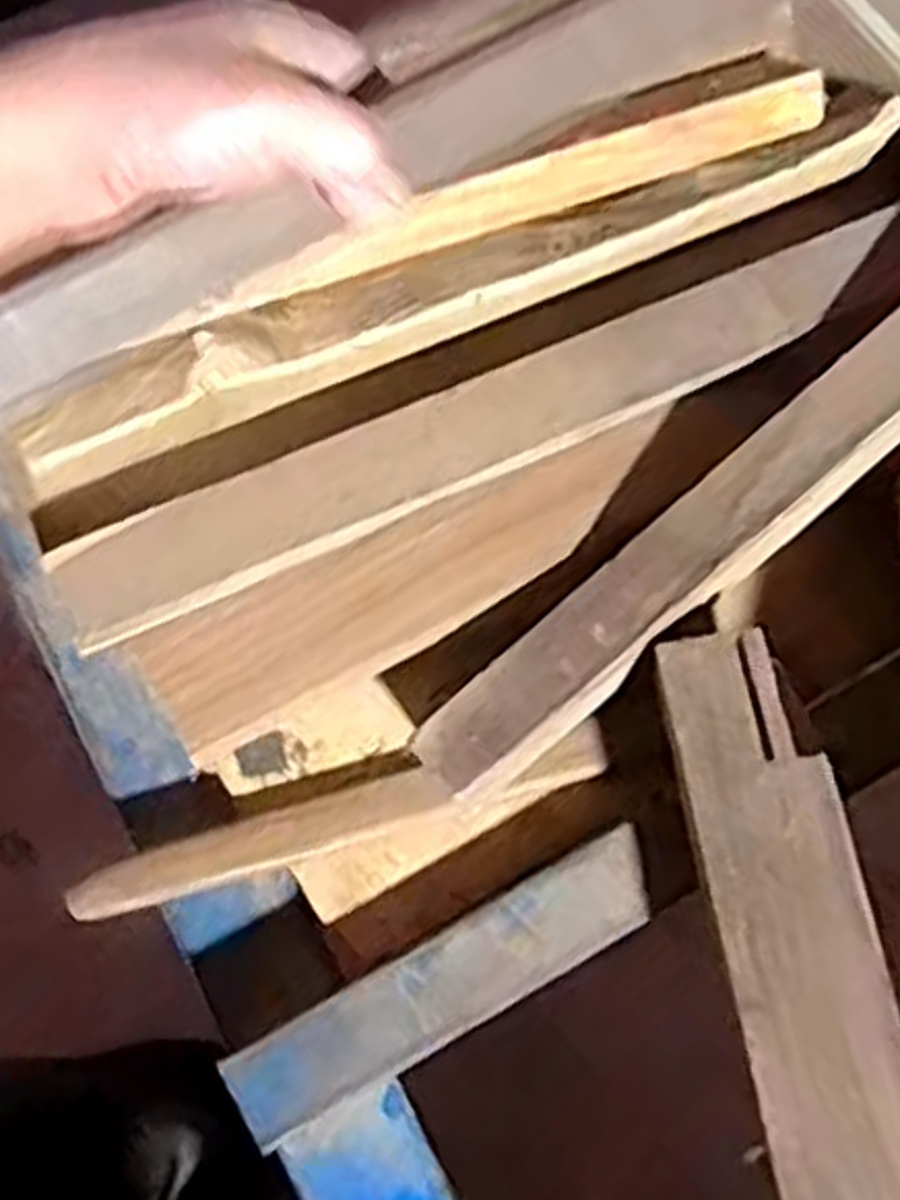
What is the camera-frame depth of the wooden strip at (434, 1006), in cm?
52.4
